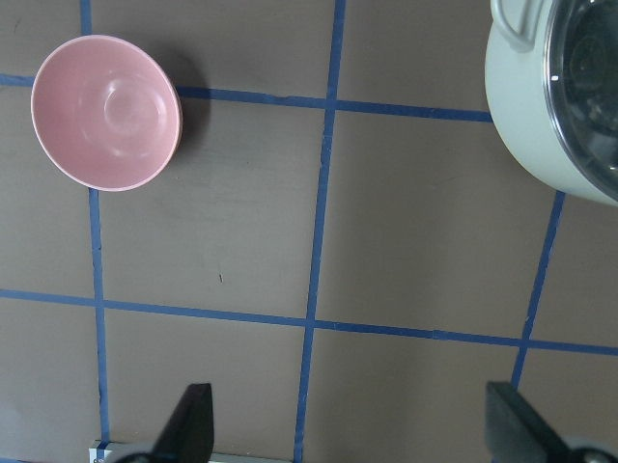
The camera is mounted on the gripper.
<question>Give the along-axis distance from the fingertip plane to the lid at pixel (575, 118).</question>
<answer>17.7 centimetres</answer>
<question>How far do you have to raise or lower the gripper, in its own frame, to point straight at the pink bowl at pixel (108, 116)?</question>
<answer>14.2 centimetres up</answer>
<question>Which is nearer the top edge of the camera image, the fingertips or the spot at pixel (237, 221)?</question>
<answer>the spot at pixel (237, 221)</answer>
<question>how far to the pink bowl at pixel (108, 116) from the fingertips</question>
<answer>38.6 centimetres</answer>
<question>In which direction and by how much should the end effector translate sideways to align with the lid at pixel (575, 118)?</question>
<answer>18.0 centimetres to the right</answer>
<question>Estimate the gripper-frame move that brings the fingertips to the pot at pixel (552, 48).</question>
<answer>15.0 centimetres to the right / 16.6 centimetres up / 15.7 centimetres forward</answer>
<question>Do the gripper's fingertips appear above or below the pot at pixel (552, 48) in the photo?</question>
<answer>below</answer>
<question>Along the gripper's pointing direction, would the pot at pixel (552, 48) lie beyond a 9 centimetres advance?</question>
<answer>yes</answer>
